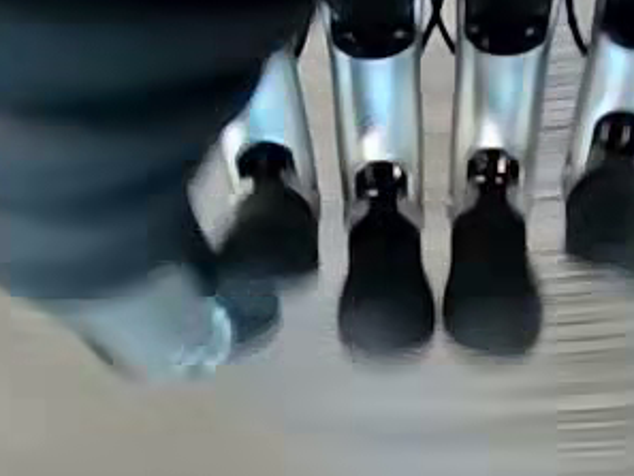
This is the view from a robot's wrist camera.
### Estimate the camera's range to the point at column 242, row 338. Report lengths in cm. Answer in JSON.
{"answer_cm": 14.0}

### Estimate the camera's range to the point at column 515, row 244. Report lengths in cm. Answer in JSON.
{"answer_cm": 12.3}

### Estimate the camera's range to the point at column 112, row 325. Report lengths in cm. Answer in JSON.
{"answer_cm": 12.7}

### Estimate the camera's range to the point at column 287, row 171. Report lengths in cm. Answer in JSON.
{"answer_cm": 13.4}

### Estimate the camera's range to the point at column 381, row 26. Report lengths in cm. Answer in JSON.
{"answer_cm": 12.2}

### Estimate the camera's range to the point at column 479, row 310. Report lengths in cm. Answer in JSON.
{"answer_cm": 11.7}

